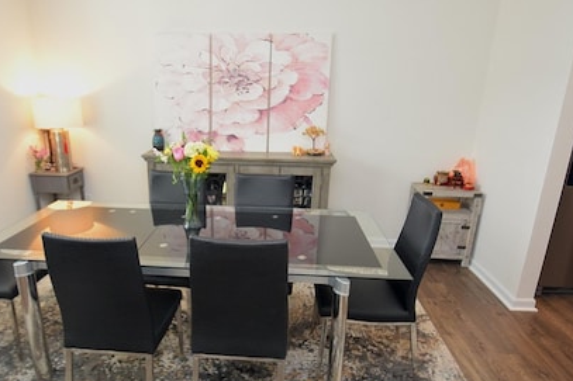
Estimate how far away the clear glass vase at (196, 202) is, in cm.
207.4
